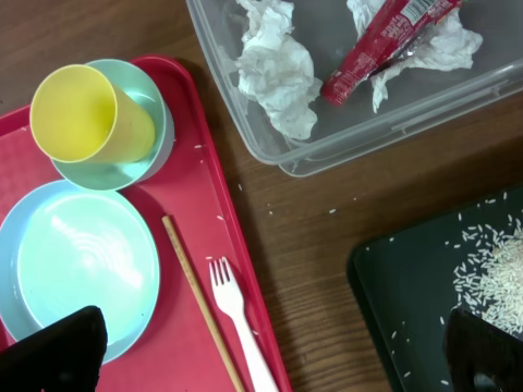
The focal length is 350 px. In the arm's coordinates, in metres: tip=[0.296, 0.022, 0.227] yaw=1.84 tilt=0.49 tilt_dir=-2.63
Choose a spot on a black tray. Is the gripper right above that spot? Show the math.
Black tray: at (400, 267)
Spot straight below the gripper: (308, 245)
Error right in the picture ≈ 0.082 m
Error up in the picture ≈ -0.018 m
Picture right, in the arm's axes = (cos(yaw), sin(yaw)) = (cos(1.84), sin(1.84)) = (-0.266, 0.964)
Picture up, in the arm's axes = (-sin(yaw), cos(yaw)) = (-0.964, -0.266)
Move = error right * picture right + error up * picture up = 0.082 * (-0.266, 0.964) + (-0.018) * (-0.964, -0.266) = (-0.004, 0.084) m
Goal = tip + move = (0.296, 0.022) + (-0.004, 0.084) = (0.292, 0.106) m
Distance to move = sqrt((-0.004)^2 + 0.084^2) = 0.084 m
Lined up (within 0.02 m)? 0.084 >= 0.02, so no
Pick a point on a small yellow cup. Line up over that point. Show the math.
Small yellow cup: at (93, 126)
Spot straight below the gripper: (308, 245)
Error right in the picture ≈ -0.189 m
Error up in the picture ≈ 0.104 m
Picture right, in the arm's axes = (cos(yaw), sin(yaw)) = (cos(1.84), sin(1.84)) = (-0.266, 0.964)
Picture up, in the arm's axes = (-sin(yaw), cos(yaw)) = (-0.964, -0.266)
Move = error right * picture right + error up * picture up = -0.189 * (-0.266, 0.964) + 0.104 * (-0.964, -0.266) = (-0.050, -0.210) m
Goal = tip + move = (0.296, 0.022) + (-0.050, -0.210) = (0.246, -0.188) m
Distance to move = sqrt((-0.050)^2 + (-0.210)^2) = 0.216 m
Already lined up (within 0.02 m)? 0.216 >= 0.02, so no
